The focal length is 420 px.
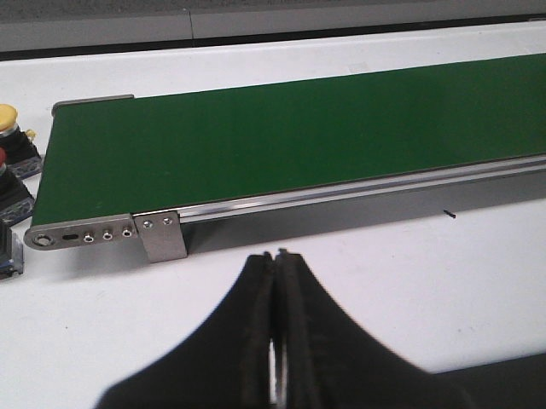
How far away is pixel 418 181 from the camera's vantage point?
375 millimetres

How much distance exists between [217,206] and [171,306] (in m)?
0.09

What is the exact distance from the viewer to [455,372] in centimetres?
32.0

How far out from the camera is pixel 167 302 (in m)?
0.36

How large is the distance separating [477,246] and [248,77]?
1.156 ft

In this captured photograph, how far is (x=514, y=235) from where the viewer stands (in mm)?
408

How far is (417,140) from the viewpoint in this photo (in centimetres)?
39.2

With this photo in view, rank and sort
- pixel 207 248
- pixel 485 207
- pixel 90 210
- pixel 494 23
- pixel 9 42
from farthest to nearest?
1. pixel 494 23
2. pixel 9 42
3. pixel 485 207
4. pixel 207 248
5. pixel 90 210

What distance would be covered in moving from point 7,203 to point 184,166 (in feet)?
0.56

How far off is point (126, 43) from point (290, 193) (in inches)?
15.61

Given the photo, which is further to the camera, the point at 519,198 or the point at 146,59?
the point at 146,59

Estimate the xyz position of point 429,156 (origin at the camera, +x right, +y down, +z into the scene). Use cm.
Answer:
(14.0, -2.6, 37.8)

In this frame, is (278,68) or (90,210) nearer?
(90,210)

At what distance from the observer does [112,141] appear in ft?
1.26

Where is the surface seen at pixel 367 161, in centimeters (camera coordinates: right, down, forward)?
(8.3, -2.1, 37.2)

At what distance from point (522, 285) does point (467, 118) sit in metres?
0.16

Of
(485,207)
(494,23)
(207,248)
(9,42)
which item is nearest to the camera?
(207,248)

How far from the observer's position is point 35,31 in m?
0.56

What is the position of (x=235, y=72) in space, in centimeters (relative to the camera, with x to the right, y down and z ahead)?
(-5.2, -15.6, 57.7)

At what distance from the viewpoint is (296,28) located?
0.63 meters

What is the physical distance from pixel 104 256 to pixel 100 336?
74 mm

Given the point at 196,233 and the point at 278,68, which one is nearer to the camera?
the point at 196,233

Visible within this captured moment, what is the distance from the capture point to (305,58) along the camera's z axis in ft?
1.98
